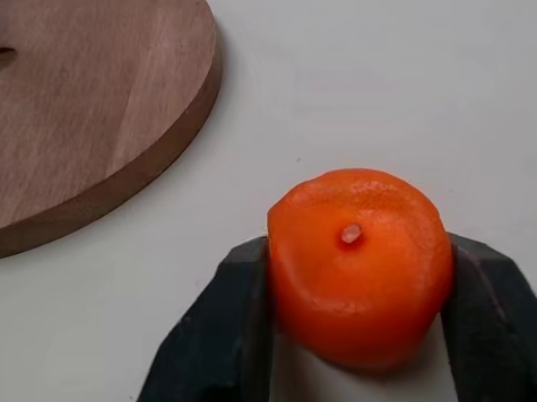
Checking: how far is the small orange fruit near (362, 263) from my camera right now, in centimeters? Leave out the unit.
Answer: 8.3
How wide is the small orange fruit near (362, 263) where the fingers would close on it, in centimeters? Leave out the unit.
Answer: 3.5
